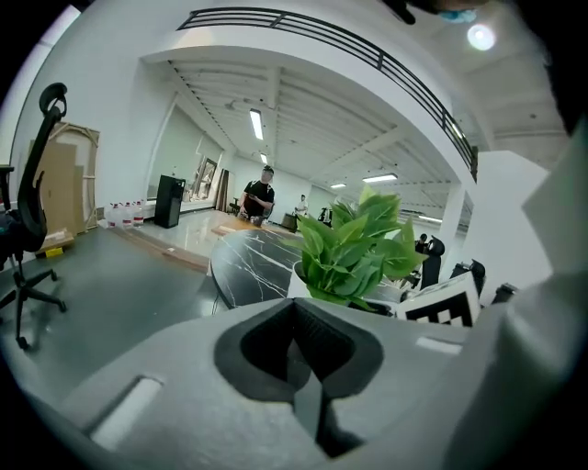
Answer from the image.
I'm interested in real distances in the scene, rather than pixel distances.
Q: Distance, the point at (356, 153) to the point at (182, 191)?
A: About 3.94 metres
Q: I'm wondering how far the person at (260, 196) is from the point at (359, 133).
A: About 2.19 metres
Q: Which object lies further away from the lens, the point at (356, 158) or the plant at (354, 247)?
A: The point at (356, 158)
